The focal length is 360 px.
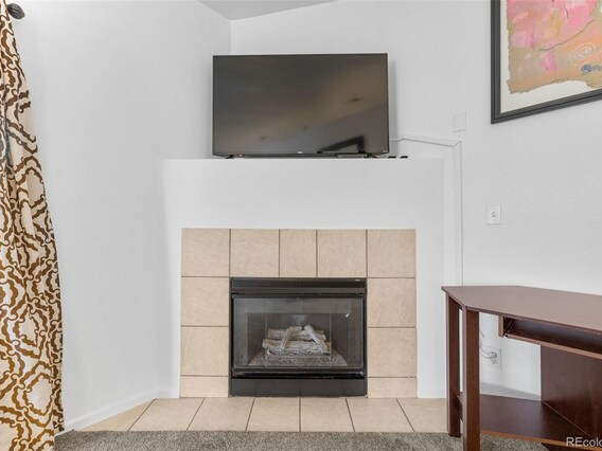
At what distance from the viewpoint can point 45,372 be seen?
4.74 feet

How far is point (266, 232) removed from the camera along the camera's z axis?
2.08 meters

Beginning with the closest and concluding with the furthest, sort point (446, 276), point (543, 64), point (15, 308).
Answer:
point (15, 308) → point (543, 64) → point (446, 276)

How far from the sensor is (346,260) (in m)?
2.07

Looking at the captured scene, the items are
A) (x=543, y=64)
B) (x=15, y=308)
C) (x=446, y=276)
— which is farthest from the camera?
(x=446, y=276)

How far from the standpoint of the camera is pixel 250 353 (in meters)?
2.10

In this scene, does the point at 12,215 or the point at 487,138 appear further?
the point at 487,138

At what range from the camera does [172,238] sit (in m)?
2.10

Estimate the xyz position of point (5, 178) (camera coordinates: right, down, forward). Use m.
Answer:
(-1.13, -0.18, 1.37)

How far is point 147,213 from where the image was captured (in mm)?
2040

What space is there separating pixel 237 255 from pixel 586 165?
5.76 ft

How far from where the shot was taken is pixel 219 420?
1.80 metres

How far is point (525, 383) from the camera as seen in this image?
1.84m

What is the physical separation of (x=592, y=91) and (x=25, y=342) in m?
2.58

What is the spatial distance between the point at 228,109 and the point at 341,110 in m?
0.71

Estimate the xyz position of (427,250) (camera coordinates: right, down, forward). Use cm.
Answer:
(72, 14, 207)

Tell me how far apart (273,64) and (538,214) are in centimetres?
171

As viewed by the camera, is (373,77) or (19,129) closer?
(19,129)

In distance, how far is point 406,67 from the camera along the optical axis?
229cm

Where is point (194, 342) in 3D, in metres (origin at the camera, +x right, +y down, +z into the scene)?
(-0.61, 0.67, 2.07)

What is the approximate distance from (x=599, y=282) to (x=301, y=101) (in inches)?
69.8

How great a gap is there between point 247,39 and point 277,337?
205cm

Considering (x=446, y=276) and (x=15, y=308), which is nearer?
(x=15, y=308)
